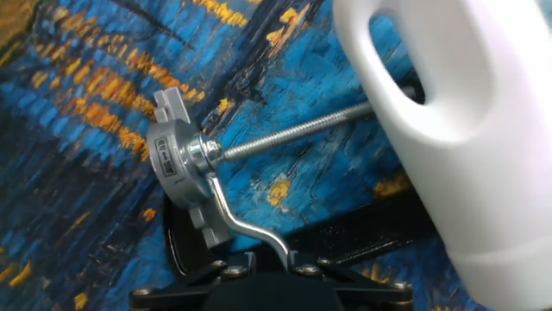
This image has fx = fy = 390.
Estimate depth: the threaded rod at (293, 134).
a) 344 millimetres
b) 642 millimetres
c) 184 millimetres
a

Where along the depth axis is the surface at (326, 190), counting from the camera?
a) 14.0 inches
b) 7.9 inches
a

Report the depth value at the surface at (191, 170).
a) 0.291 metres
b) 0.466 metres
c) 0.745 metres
a

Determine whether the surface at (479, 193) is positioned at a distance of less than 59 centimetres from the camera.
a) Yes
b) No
a

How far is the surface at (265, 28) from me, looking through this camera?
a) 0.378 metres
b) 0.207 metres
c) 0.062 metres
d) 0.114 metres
a

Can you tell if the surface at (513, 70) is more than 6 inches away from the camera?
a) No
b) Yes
b

